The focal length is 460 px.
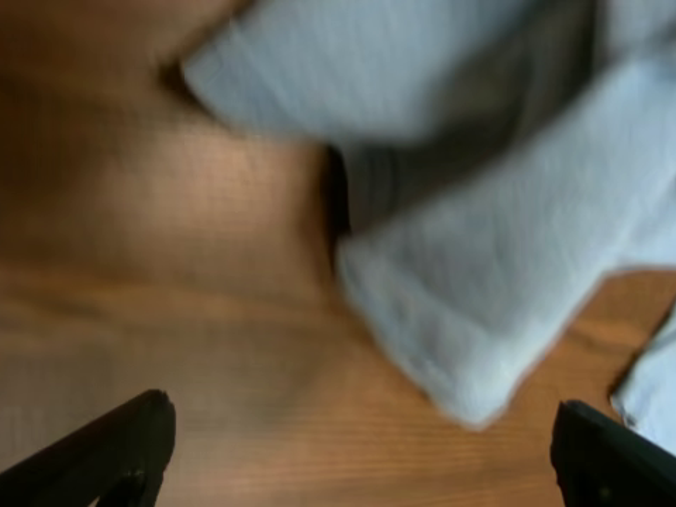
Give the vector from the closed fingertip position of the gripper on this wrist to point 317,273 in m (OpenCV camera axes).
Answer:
(-0.011, -0.028, 0.047)

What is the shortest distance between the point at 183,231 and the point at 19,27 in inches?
2.16

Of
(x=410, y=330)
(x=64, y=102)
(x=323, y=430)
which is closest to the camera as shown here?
(x=64, y=102)

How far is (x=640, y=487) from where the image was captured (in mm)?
64

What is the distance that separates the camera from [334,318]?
148mm

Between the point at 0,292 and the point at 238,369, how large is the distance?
0.063 m

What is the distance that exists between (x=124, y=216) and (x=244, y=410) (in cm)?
6.9

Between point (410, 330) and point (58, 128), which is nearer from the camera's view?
point (58, 128)

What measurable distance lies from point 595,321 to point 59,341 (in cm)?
20.5

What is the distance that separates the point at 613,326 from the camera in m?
0.207

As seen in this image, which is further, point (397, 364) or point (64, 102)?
point (397, 364)

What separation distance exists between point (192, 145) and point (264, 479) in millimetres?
110

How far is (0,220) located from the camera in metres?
0.108

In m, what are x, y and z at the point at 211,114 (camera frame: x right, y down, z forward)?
(-0.032, -0.035, 0.119)

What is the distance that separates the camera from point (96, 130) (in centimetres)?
11.0

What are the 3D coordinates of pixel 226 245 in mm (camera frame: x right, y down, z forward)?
(-31, -2, 129)

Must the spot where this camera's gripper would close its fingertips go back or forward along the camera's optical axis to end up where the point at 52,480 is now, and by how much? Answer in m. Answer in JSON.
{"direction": "back", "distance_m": 0.032}

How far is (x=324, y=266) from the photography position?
142 mm

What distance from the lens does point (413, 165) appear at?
4.69 inches

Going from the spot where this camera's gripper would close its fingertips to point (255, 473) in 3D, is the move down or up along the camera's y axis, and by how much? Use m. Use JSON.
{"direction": "down", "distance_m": 0.039}

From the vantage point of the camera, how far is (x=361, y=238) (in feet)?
0.414

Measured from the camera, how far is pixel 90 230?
11.5 centimetres

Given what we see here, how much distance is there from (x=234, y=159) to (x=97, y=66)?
0.036m

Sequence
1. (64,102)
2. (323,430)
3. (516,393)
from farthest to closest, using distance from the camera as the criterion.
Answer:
(516,393) > (323,430) > (64,102)

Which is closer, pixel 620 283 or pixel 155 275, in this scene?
pixel 155 275

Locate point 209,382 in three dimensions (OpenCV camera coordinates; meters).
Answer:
(-0.038, 0.038, 0.138)

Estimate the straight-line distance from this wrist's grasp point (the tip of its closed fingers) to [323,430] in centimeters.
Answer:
6.9
